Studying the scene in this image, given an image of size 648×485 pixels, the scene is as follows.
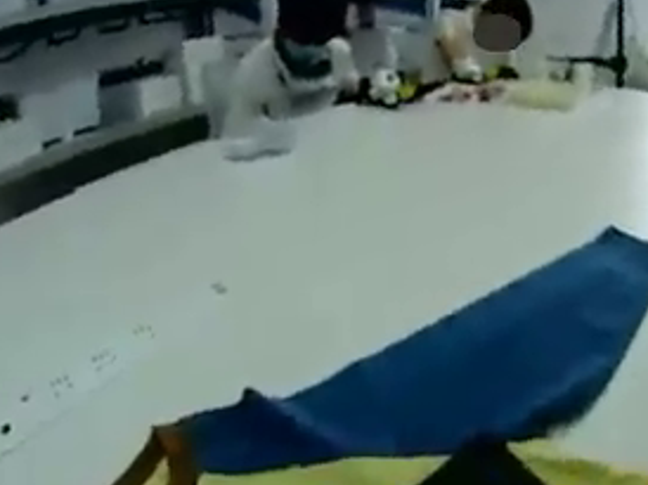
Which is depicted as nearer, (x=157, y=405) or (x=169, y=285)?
(x=157, y=405)

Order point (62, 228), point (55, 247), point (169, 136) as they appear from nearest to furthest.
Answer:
point (55, 247)
point (62, 228)
point (169, 136)

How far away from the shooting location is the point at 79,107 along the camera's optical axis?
200.4 cm

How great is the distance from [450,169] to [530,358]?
0.446 m

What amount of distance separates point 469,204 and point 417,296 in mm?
215

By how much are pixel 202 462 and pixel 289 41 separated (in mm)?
1399

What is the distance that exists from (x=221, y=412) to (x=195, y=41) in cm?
223.4

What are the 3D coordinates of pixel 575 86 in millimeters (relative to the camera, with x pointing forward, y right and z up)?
(1455, 802, 536)

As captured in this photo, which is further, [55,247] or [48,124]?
[48,124]

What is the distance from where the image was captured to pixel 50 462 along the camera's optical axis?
26.3cm

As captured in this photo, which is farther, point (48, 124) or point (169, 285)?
point (48, 124)

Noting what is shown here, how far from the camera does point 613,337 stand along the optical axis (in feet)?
0.955

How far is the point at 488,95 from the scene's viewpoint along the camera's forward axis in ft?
4.222

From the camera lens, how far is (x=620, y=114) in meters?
1.035

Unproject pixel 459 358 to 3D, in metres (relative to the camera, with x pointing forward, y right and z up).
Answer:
(0.300, 0.084, -0.073)

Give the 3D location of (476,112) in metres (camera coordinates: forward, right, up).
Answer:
(1.091, 0.339, 0.304)

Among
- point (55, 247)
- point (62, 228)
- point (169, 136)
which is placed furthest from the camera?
point (169, 136)

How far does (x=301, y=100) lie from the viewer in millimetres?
1592

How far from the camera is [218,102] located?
5.974ft

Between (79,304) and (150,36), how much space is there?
2.500 metres

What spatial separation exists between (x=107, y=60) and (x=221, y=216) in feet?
7.336

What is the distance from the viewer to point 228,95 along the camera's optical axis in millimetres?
1574

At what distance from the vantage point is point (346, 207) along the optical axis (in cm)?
59.1
